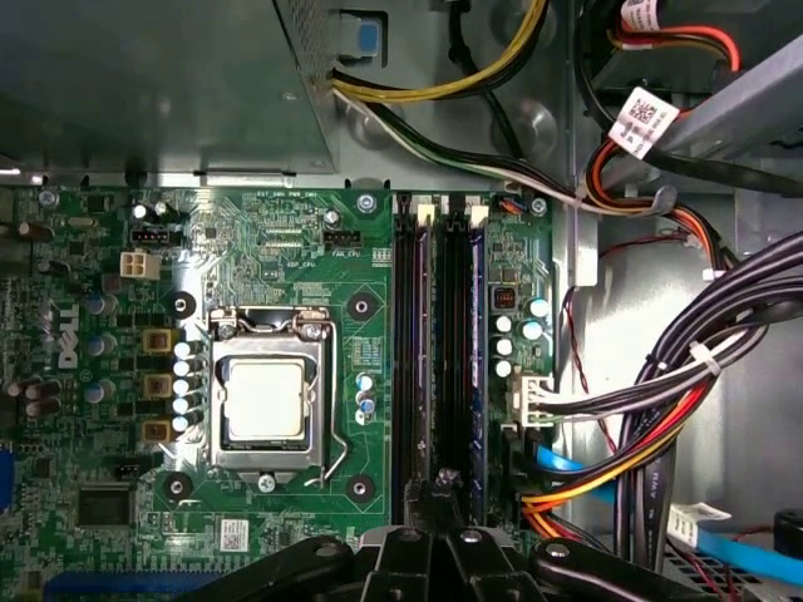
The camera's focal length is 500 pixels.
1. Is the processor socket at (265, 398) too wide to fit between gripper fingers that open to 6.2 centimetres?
No.
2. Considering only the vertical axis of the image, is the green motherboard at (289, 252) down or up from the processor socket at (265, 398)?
up
